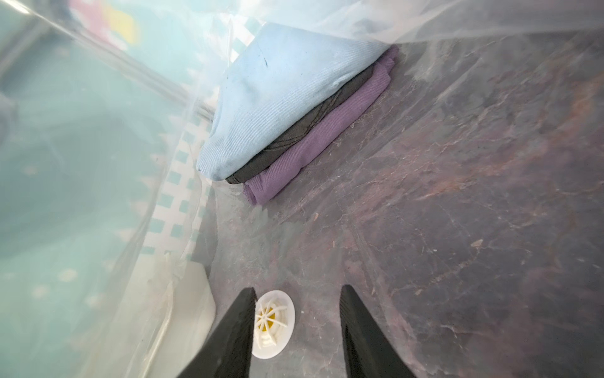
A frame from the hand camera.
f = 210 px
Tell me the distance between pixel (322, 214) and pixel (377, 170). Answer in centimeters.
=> 7.2 centimeters
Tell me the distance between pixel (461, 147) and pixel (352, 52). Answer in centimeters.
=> 12.5 centimeters
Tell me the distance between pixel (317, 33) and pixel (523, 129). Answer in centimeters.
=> 20.2 centimeters
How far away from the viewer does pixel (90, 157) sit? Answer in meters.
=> 0.449 meters
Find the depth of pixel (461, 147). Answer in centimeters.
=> 15.6 centimeters
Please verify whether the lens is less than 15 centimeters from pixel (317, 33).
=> no
